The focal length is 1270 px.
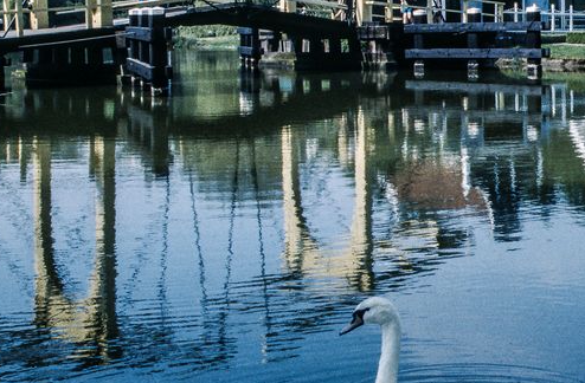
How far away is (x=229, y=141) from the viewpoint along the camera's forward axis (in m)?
16.2

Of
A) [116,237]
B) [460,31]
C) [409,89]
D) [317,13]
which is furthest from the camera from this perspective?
[317,13]

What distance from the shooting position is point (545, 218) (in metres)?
10.2

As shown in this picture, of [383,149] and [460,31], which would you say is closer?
[383,149]

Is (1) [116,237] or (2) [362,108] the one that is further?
(2) [362,108]

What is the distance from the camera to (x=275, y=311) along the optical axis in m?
7.38

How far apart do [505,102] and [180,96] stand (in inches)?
248

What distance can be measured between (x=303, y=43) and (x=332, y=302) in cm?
2508

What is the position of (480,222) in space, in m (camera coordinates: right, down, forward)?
(1.50, 0.25, 10.14)

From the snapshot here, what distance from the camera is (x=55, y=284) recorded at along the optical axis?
27.1 feet

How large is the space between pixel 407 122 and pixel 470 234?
869 cm

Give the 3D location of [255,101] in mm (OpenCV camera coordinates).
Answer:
(-669, -1626, 22766)

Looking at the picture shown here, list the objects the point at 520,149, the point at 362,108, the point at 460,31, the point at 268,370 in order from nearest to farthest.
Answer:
1. the point at 268,370
2. the point at 520,149
3. the point at 362,108
4. the point at 460,31

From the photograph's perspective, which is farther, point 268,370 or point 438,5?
point 438,5

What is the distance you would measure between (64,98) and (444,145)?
33.5 feet

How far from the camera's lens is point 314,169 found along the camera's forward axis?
13.4m

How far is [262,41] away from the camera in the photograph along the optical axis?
118 feet

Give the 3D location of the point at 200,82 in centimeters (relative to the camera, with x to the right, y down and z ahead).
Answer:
(-206, -247, 2858)

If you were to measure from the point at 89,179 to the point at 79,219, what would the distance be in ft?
7.77

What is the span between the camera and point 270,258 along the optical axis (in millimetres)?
8903

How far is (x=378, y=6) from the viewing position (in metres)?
35.1

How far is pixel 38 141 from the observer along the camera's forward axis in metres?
16.3

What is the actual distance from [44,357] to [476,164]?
25.3 ft
